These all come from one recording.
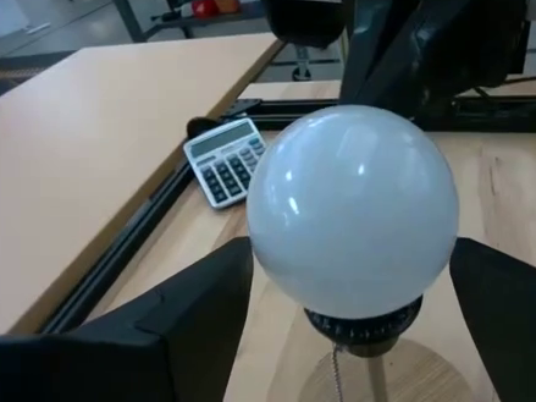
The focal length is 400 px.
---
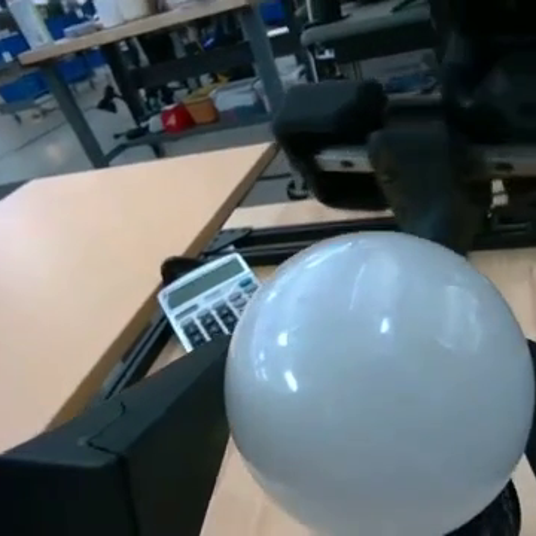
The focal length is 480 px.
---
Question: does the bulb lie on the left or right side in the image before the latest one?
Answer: Right.

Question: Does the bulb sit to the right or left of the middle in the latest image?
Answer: Right.

